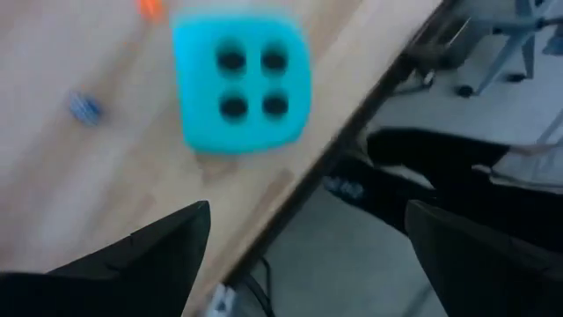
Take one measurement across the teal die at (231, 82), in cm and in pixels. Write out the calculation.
Real span ≈ 7.8 cm
Edges: (178, 87), (310, 76)
Span in the image = √((310 − 178)² + (87 − 76)²) = 132 px
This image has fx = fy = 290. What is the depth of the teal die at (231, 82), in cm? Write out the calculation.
Distance from the camera = focal length × real span ÷ span in the image = 290 × 7.8 ÷ 132 = 17.1 cm
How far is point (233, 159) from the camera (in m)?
0.254
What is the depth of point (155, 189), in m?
0.237
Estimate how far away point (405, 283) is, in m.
1.313
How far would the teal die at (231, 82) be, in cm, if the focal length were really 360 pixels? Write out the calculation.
Distance from the camera = focal length × real span ÷ span in the image = 360 × 7.8 ÷ 132 = 21.3 cm
